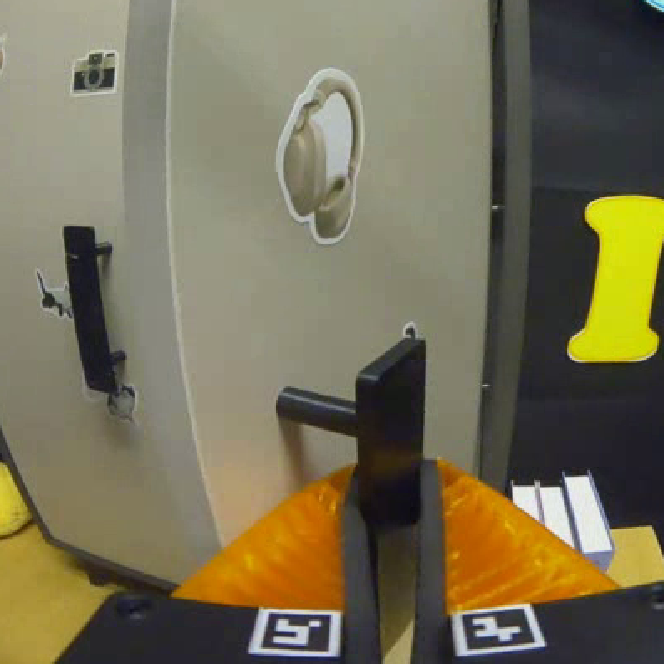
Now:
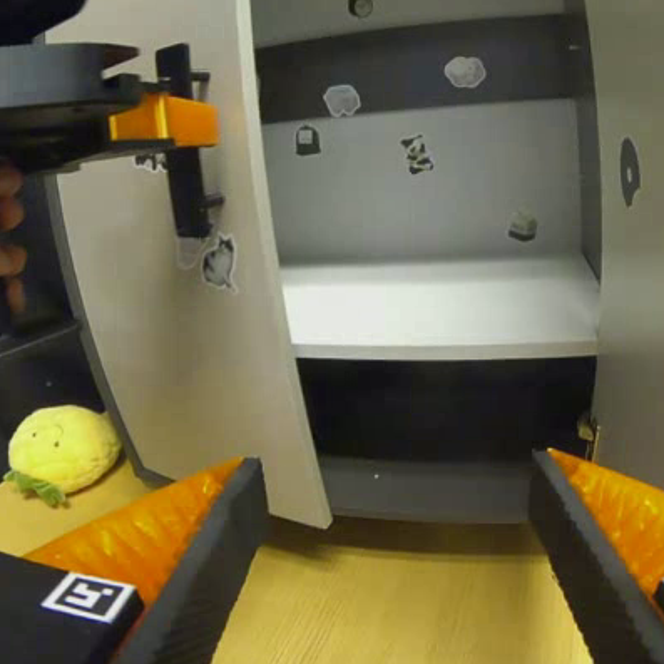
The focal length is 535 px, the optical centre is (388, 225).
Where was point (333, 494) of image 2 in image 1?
hidden
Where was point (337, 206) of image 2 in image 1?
hidden
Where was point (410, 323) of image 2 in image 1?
hidden
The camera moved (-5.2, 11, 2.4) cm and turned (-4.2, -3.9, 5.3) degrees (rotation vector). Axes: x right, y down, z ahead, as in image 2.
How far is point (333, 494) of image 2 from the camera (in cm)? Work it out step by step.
Match in image 1: hidden, so can't triangulate
Estimated depth ≈ 44.7 cm
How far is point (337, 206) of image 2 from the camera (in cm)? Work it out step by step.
Match in image 1: hidden, so can't triangulate
Estimated depth ≈ 65.1 cm
